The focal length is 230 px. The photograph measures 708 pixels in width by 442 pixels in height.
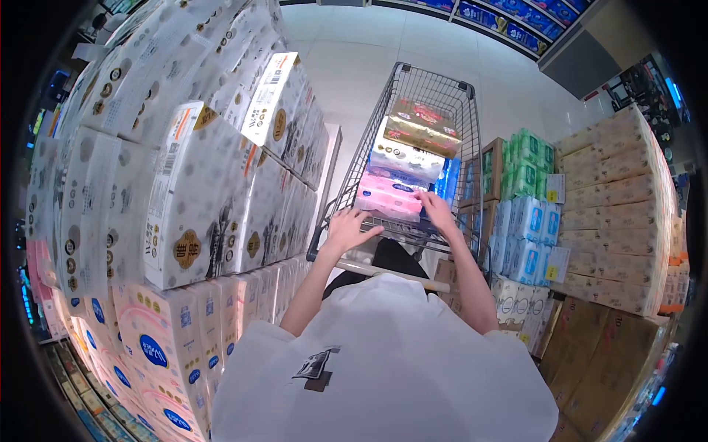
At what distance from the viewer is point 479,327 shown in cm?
38.8

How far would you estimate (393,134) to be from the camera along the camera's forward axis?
0.718 metres

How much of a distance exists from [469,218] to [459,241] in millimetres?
914

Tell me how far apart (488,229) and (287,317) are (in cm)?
102.1

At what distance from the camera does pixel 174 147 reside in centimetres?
27.7

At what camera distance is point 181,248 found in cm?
31.6

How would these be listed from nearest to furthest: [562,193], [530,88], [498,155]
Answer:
1. [562,193]
2. [498,155]
3. [530,88]

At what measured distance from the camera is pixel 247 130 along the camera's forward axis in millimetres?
548

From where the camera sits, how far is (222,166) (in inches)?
15.55

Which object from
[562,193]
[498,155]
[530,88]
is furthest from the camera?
[530,88]

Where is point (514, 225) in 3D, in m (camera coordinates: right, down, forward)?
(0.674, 0.000, 0.819)

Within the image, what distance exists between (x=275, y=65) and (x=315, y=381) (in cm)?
79.5

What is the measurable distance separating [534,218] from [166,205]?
112.3 cm

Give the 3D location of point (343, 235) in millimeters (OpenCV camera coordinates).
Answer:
(-37, 24, 539)

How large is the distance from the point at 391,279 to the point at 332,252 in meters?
0.147

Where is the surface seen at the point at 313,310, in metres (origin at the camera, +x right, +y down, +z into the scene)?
(-0.093, 0.176, 0.438)

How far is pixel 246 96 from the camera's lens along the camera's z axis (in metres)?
0.512

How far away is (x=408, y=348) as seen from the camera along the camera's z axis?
278 mm

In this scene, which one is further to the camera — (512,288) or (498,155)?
(498,155)

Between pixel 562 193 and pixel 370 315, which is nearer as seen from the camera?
pixel 370 315

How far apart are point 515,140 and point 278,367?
125.8 cm

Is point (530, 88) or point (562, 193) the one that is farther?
point (530, 88)

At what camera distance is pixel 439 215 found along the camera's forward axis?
21.54 inches
